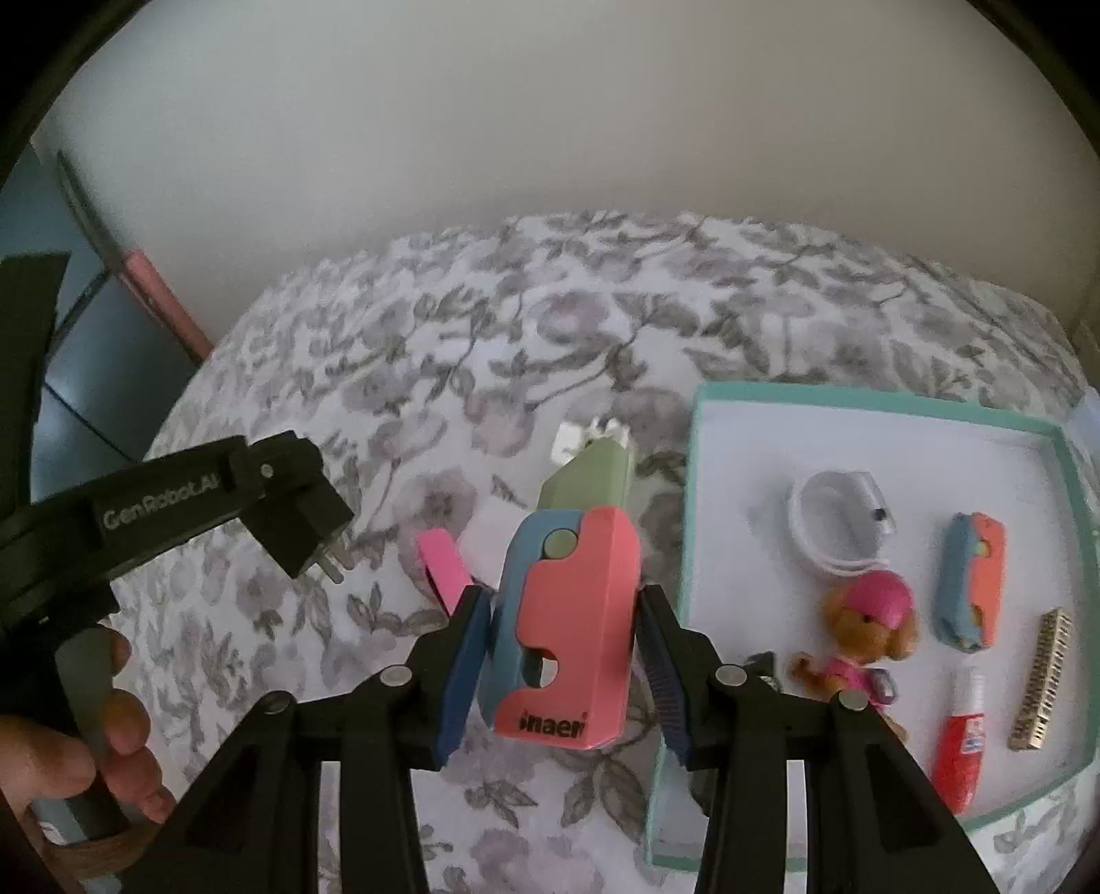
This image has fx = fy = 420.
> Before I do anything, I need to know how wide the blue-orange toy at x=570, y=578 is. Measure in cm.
4 centimeters
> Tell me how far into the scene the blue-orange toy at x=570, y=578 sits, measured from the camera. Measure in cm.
11 centimeters
